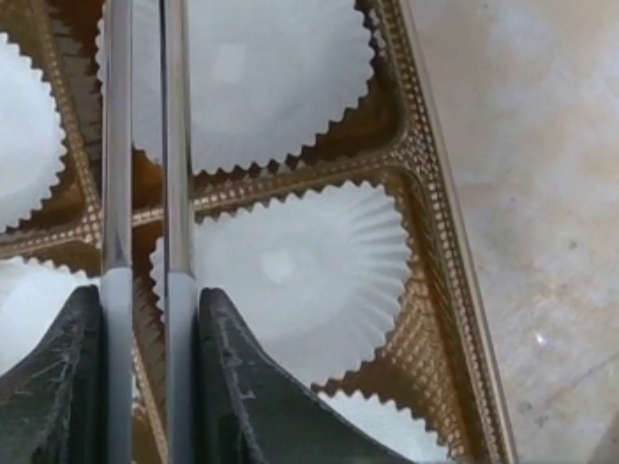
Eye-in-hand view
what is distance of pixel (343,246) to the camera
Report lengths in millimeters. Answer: 265 mm
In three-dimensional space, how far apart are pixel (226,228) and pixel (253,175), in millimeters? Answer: 23 mm
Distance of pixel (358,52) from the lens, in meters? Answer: 0.235 m
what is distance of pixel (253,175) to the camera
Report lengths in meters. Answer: 0.233 m
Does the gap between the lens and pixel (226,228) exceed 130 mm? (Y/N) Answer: Y
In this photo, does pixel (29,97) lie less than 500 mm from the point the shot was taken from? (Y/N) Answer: Y
